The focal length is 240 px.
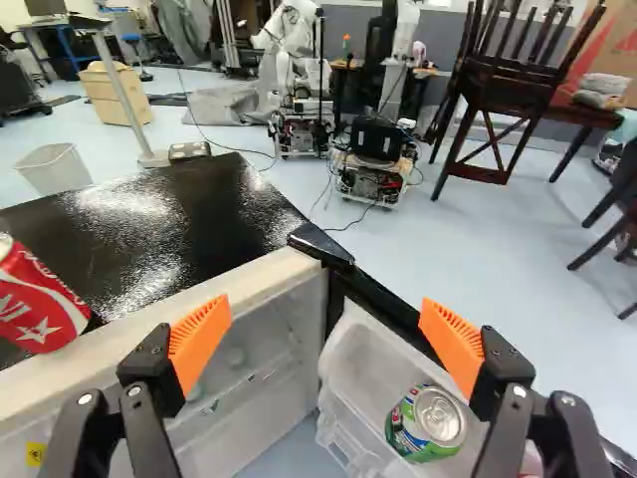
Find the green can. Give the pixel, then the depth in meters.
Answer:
(426, 422), 0.241 meters

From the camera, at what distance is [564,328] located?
3.703 feet

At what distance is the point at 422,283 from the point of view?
51.43 inches

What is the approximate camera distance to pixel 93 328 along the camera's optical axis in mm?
240

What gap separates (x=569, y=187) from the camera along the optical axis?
2134mm

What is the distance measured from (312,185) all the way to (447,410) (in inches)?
75.91

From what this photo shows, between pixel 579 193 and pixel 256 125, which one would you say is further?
pixel 256 125

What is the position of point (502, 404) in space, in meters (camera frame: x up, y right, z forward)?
(-0.064, 0.072, 0.096)

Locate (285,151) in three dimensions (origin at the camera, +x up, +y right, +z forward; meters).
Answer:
(0.941, -0.411, 2.310)

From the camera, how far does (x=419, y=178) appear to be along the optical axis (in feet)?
7.123

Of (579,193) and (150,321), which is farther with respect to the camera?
(579,193)

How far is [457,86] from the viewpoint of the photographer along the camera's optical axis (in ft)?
5.938

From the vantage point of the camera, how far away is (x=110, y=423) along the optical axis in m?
0.100

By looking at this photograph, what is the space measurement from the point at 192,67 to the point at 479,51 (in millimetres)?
6409

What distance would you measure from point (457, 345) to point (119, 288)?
34.7 cm

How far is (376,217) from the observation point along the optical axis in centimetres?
172.2

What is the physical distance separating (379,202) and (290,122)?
1.186 meters

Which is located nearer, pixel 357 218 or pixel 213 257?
pixel 213 257
